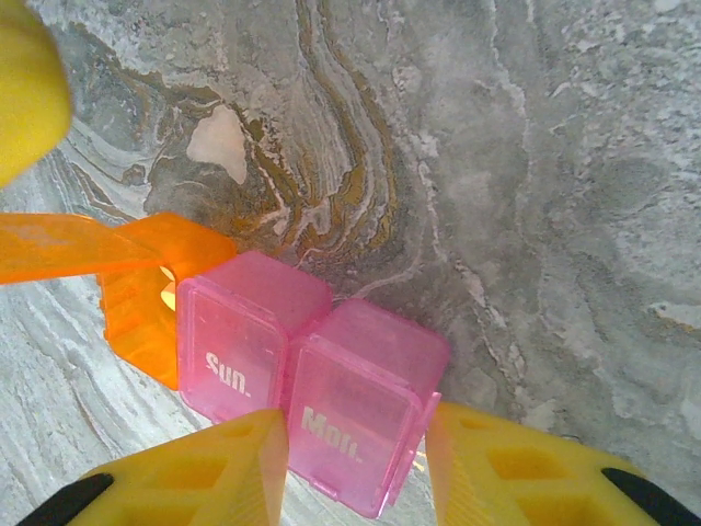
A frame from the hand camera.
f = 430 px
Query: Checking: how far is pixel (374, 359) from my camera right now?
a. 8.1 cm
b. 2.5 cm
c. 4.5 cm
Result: a
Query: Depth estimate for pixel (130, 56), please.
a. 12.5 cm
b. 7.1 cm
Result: a
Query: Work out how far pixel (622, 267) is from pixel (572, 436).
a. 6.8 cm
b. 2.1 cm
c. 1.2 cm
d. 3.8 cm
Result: d
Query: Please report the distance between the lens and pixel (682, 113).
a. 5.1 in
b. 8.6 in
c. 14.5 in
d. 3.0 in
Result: d
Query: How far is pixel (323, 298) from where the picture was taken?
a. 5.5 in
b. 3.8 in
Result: b
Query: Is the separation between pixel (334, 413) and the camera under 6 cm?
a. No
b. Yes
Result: a
